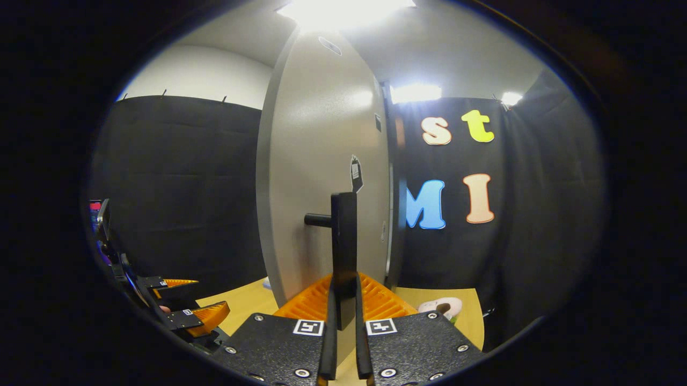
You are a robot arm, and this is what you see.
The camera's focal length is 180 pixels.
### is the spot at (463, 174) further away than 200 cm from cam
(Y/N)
N

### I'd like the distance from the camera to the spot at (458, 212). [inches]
Maybe 29.3 in.

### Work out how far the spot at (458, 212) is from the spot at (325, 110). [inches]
Somewhere around 34.4 in.

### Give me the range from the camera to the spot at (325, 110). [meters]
It's roughly 0.152 m from the lens.

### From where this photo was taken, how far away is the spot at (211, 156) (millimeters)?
Roughly 495 mm.

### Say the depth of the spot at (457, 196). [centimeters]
Maybe 76.1 cm.

